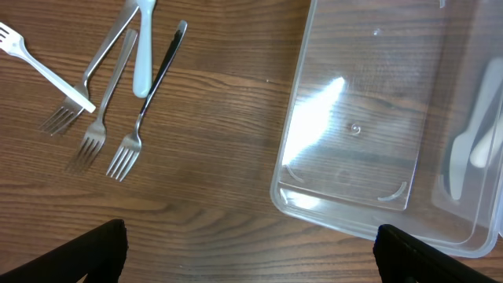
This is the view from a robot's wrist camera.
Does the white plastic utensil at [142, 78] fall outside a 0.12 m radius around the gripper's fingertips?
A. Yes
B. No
A
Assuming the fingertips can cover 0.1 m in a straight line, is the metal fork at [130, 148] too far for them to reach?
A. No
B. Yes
B
